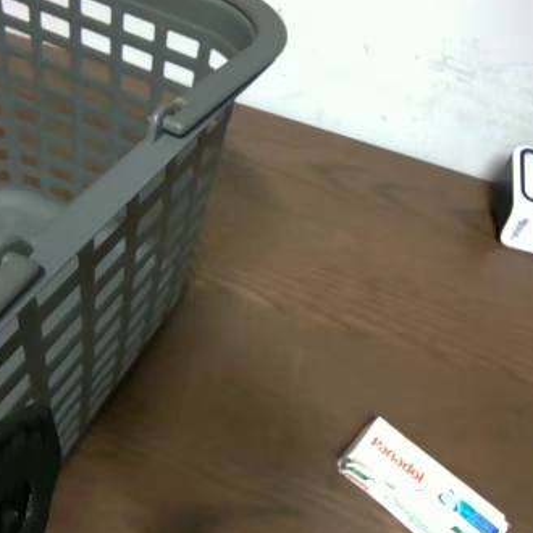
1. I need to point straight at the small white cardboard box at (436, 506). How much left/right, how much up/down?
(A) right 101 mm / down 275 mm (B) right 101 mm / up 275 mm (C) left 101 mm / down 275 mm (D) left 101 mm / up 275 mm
A
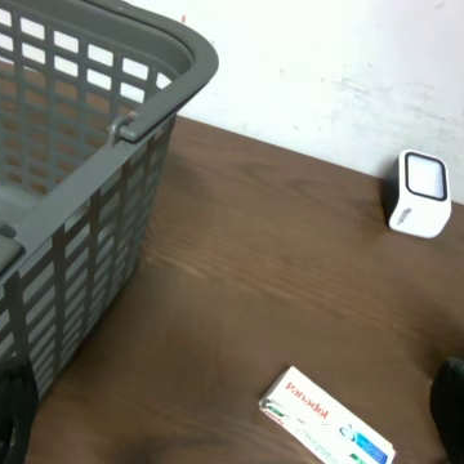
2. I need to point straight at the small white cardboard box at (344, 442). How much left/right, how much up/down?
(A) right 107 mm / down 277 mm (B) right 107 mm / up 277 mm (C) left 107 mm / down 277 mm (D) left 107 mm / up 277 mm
A
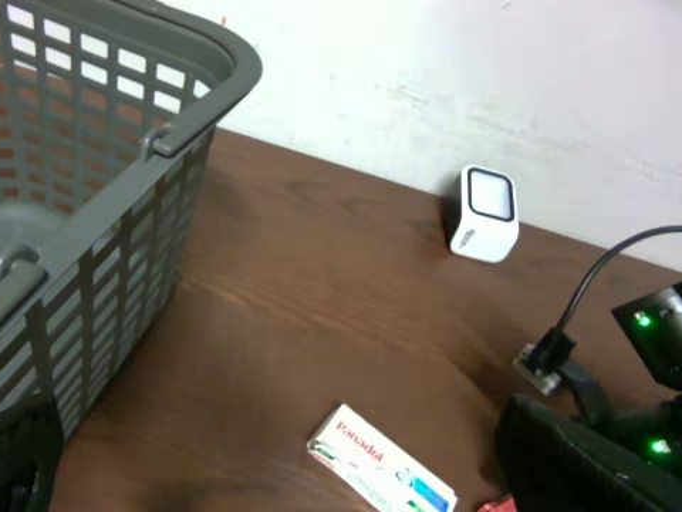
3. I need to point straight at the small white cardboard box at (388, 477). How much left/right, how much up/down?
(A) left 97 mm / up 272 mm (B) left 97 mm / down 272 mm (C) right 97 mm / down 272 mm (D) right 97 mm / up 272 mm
C
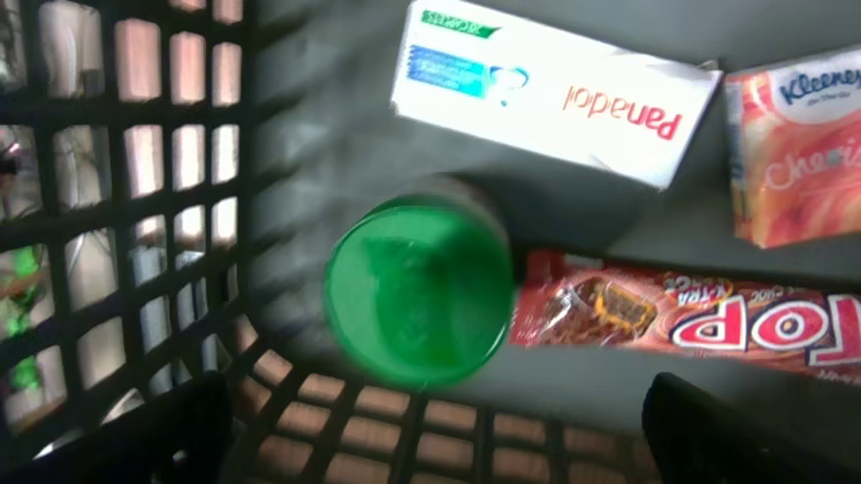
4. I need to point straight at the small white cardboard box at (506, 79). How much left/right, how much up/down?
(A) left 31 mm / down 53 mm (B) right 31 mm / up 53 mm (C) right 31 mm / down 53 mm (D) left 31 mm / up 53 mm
B
